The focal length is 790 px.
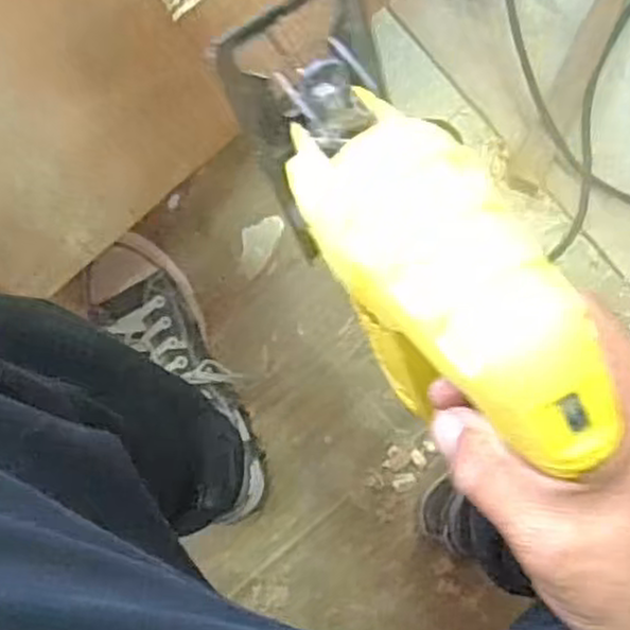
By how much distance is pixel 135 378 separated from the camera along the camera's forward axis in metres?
0.537

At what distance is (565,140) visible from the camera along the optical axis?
0.728 metres

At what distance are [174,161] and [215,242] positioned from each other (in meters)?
0.273

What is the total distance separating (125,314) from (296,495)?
0.240 meters

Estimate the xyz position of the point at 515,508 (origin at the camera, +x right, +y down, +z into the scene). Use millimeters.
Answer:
(68, 66, 263)

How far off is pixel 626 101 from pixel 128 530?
578 mm

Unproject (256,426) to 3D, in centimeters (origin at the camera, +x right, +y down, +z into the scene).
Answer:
(-5.7, 11.1, 76.7)

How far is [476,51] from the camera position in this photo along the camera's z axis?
74.6cm

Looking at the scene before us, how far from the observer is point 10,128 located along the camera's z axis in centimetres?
45.6

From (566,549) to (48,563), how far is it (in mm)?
215

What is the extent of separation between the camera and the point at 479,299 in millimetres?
253

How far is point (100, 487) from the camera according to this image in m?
0.418

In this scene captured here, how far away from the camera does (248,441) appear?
717 millimetres

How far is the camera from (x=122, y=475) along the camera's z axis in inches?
17.09

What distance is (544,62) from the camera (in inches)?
29.03

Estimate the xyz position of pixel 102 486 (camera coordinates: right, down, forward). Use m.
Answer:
(-0.114, 0.093, 0.420)
